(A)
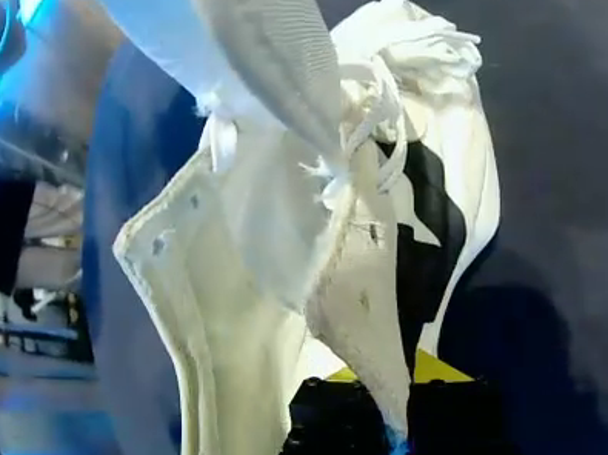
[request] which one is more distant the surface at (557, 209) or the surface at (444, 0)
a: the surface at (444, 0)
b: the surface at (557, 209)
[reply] a
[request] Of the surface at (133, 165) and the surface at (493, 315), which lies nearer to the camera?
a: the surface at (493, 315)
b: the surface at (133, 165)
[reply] a
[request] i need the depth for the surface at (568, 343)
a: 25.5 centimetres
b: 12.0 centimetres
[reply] b
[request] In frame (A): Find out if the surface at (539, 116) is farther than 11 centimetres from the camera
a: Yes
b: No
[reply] a
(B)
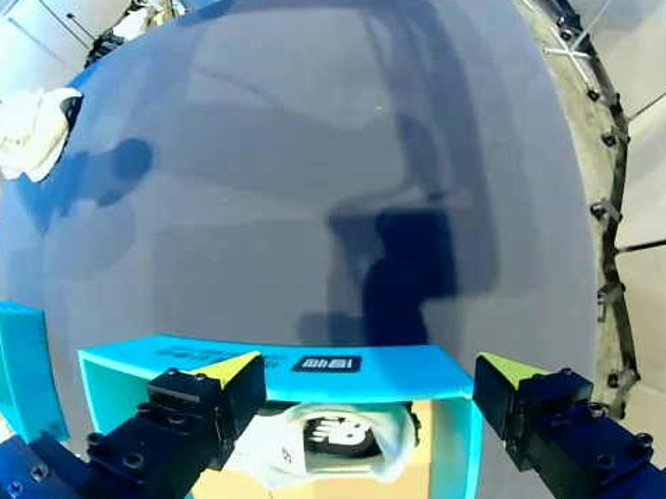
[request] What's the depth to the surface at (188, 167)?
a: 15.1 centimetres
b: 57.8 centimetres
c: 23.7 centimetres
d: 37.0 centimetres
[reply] d
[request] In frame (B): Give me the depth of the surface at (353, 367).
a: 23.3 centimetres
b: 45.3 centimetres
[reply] a
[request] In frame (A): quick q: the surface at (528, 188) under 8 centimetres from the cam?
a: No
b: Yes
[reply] a
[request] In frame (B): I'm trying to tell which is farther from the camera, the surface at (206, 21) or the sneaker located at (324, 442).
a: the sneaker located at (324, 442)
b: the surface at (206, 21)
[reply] b
